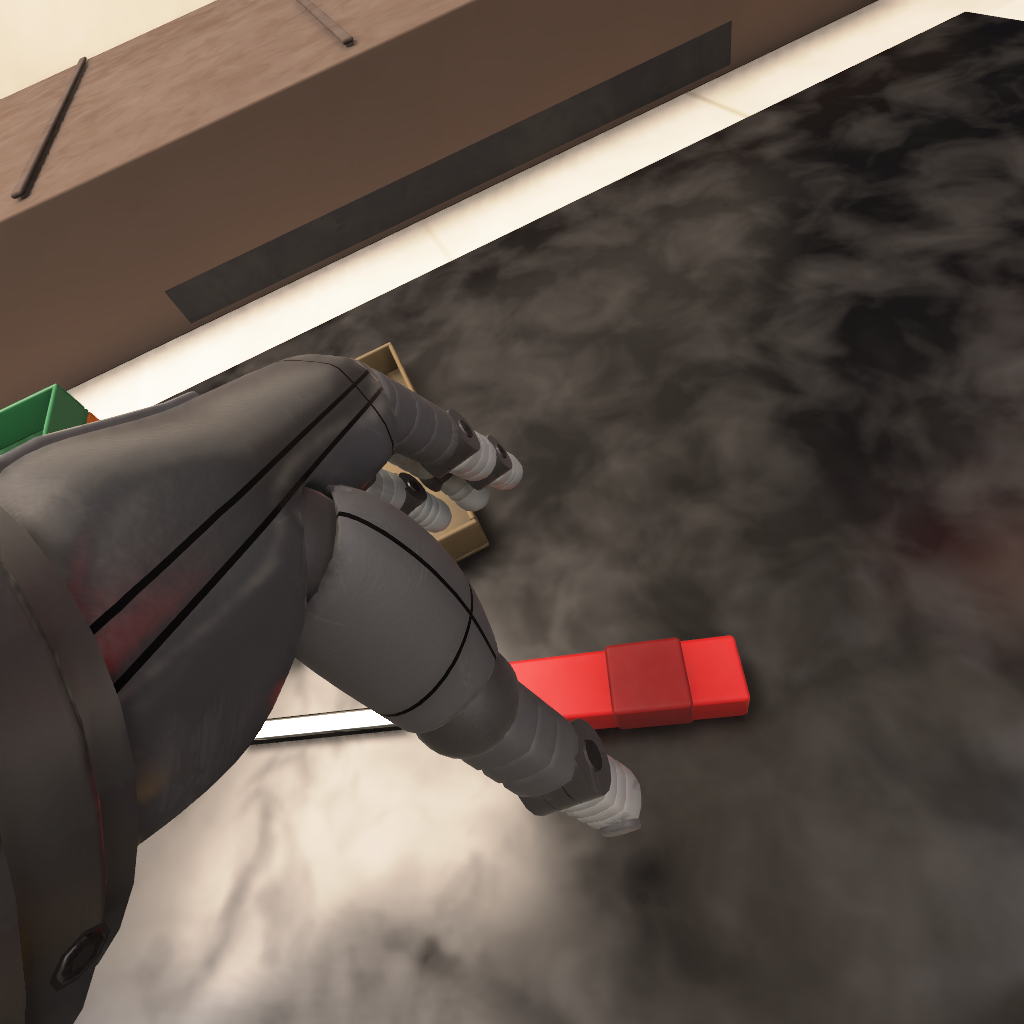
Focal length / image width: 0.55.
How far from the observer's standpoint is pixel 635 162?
533 millimetres

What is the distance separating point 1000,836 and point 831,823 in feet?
0.16

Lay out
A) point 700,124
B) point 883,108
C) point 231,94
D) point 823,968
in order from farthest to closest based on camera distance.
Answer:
point 700,124 > point 231,94 > point 883,108 > point 823,968

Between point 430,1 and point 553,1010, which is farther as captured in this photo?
point 430,1

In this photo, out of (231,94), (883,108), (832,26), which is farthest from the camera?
(832,26)

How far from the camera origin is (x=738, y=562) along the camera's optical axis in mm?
265

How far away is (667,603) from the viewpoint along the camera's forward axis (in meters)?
0.26

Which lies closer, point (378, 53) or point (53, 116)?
point (378, 53)

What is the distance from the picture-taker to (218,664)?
0.06 m

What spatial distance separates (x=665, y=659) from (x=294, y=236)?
1.708ft

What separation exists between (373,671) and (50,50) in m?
2.39

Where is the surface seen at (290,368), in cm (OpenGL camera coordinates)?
(-3.7, 2.4, -9.8)

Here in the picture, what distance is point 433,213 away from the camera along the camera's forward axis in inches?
22.72

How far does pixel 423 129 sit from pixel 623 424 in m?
0.38

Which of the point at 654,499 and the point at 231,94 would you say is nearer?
the point at 654,499

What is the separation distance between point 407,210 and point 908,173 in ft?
1.36

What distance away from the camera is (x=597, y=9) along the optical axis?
20.08 inches

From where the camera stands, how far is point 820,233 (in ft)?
1.26

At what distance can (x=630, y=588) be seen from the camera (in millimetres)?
272

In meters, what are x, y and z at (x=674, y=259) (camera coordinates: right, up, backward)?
(0.115, 0.179, -0.411)

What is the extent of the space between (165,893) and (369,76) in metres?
0.57

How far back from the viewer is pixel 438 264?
51.9 cm

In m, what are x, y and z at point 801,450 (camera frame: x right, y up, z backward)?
(0.145, 0.031, -0.291)
